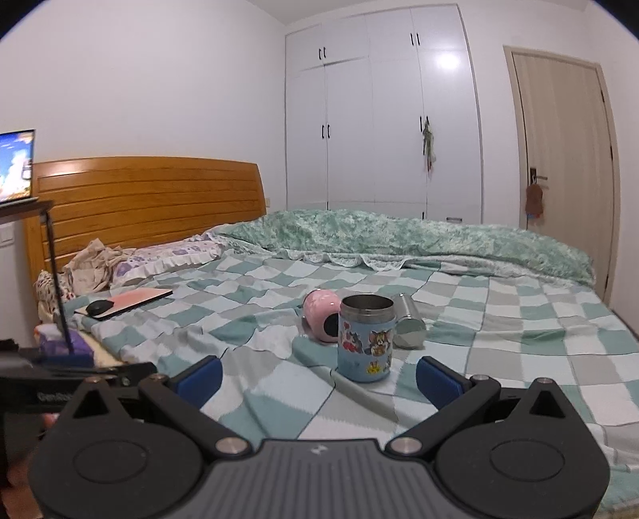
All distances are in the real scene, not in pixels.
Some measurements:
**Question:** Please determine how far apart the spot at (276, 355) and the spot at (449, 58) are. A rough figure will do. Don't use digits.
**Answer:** Two thousand four hundred ninety millimetres

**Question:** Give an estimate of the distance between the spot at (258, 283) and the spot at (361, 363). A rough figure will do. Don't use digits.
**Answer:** Six hundred eight millimetres

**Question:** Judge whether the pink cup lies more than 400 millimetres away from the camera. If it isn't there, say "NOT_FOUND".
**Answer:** Yes

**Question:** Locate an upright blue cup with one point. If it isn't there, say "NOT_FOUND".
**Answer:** (366, 339)

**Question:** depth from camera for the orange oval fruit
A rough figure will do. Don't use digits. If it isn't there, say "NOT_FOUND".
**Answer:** NOT_FOUND

